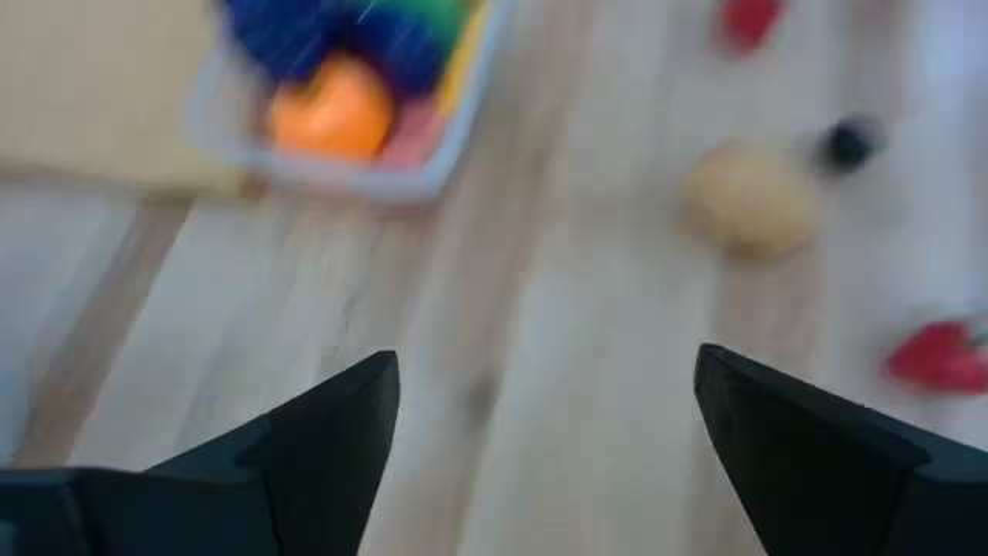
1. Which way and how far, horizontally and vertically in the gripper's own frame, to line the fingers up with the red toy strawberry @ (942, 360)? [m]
right by 0.170 meters, then down by 0.043 meters
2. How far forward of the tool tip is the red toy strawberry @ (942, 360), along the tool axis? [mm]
about 83 millimeters
